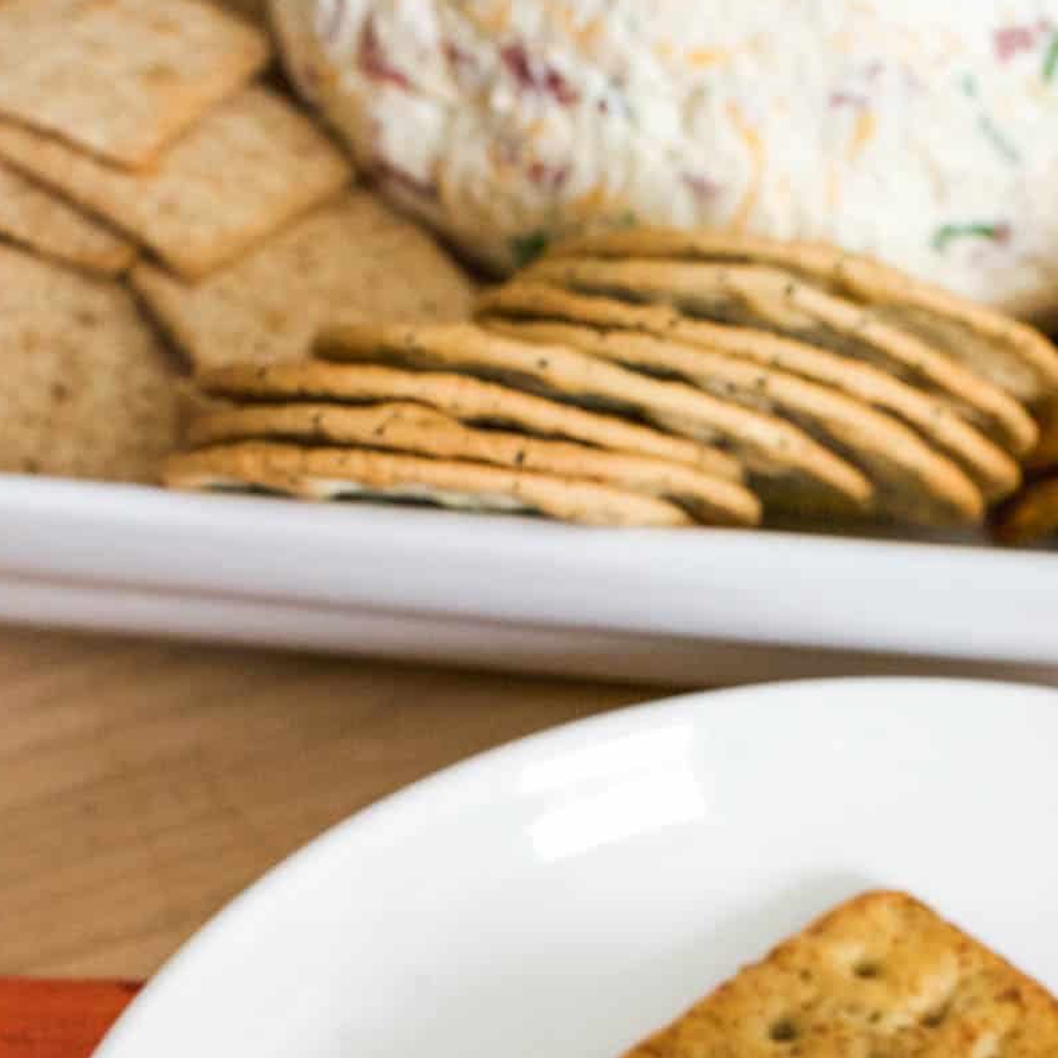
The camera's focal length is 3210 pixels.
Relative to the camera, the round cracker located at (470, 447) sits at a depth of 28.7 centimetres.
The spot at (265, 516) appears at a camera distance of 30.0 centimetres.
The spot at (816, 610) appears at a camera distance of 30.2 centimetres.
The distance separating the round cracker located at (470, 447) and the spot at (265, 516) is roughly 2.5 centimetres.
